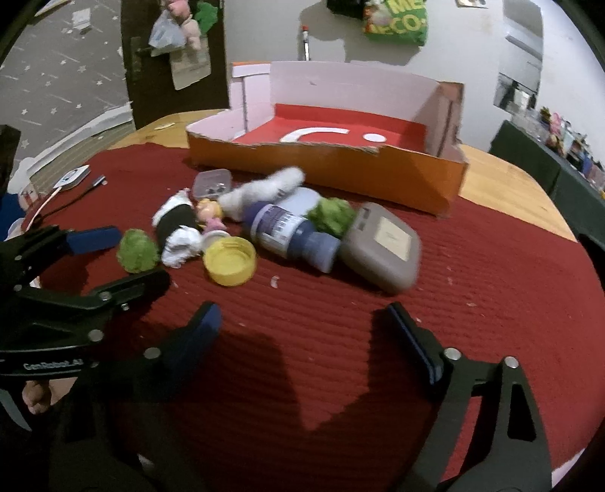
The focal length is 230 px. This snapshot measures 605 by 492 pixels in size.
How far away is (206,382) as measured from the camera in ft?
0.294

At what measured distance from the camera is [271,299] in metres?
0.125

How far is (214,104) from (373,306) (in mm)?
1734

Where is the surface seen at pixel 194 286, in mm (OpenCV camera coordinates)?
(-65, 27, 130)

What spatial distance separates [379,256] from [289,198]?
0.085 metres

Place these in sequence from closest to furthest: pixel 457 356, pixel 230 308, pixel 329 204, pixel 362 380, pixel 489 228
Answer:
pixel 457 356 → pixel 362 380 → pixel 230 308 → pixel 329 204 → pixel 489 228

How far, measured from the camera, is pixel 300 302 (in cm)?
12.3

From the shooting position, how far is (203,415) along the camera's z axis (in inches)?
3.05

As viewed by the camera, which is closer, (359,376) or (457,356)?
(457,356)

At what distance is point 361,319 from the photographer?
0.115m

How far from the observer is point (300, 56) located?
1105mm

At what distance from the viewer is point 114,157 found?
323 mm

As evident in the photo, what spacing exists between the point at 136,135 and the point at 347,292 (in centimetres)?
60.2

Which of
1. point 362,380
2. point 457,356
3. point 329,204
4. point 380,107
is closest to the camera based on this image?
point 457,356

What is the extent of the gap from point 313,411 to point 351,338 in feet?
0.137

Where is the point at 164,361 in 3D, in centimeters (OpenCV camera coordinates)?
(-4.8, 4.2, 6.4)

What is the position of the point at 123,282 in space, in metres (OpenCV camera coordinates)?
(-0.095, 0.022, 0.097)

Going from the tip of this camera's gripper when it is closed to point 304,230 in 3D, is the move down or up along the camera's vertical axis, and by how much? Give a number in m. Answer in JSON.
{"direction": "up", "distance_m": 0.043}

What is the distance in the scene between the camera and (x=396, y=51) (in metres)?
0.876

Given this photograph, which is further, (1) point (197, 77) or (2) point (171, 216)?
(1) point (197, 77)

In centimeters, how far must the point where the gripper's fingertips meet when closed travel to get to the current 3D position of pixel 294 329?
1.9

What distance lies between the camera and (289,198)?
0.567 feet

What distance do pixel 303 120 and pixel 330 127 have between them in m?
0.055

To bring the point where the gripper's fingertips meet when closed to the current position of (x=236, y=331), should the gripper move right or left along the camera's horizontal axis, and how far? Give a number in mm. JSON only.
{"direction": "left", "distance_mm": 34}

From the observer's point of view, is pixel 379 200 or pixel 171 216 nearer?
pixel 171 216

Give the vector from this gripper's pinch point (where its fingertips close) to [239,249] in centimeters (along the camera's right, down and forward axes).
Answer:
(-3.9, -3.2, 1.2)

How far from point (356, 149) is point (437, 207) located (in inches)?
3.44
